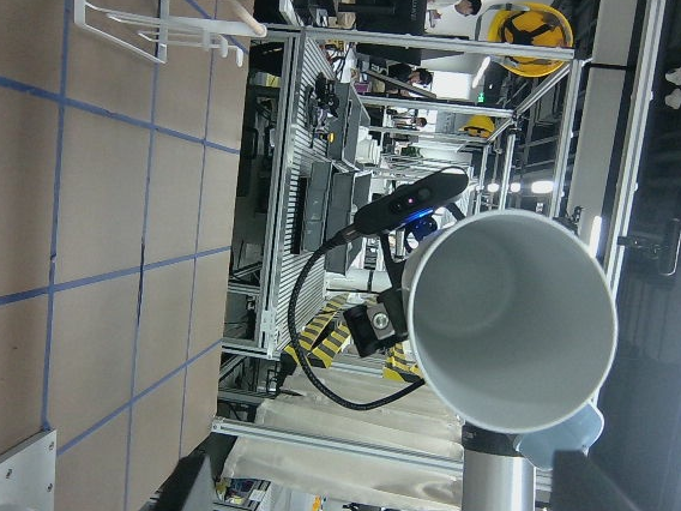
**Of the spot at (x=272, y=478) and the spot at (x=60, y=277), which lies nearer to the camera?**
spot at (x=60, y=277)

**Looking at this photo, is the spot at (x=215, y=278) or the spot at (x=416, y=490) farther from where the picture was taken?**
spot at (x=416, y=490)

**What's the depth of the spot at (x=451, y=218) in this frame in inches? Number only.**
20.5

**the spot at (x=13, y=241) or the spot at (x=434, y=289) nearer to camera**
spot at (x=434, y=289)

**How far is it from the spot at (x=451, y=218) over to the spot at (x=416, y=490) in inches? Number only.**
74.1

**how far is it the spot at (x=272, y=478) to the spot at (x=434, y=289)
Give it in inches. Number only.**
83.4

